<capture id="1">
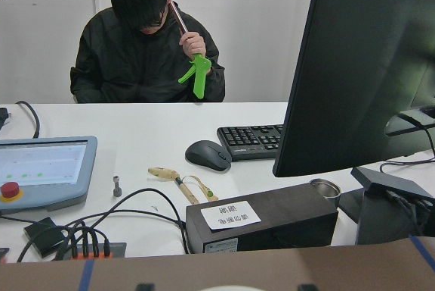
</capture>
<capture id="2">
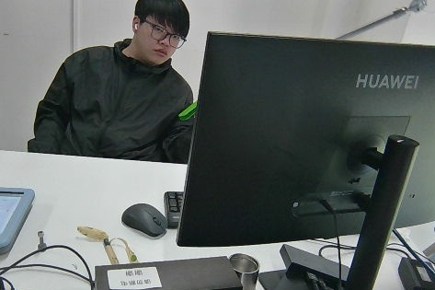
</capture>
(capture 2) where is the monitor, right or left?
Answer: Right
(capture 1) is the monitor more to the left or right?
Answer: Right
